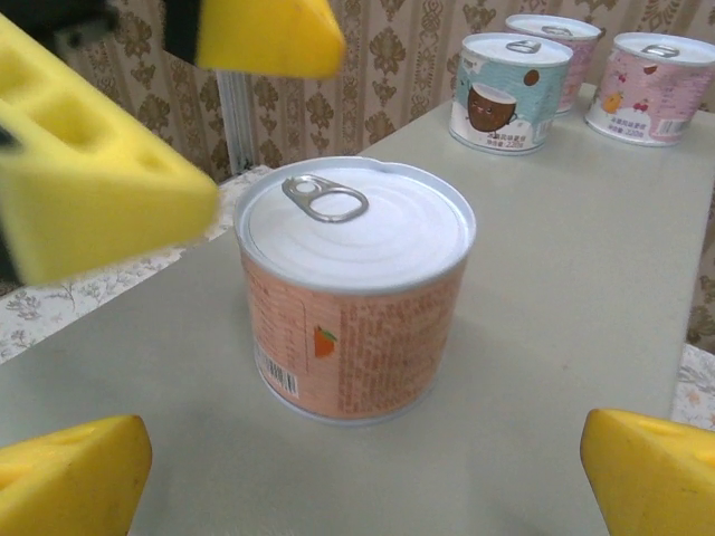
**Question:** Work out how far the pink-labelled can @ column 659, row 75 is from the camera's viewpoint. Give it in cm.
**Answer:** 30.0

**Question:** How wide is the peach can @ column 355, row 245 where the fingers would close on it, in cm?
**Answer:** 6.7

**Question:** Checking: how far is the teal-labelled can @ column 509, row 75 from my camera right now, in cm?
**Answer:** 27.8

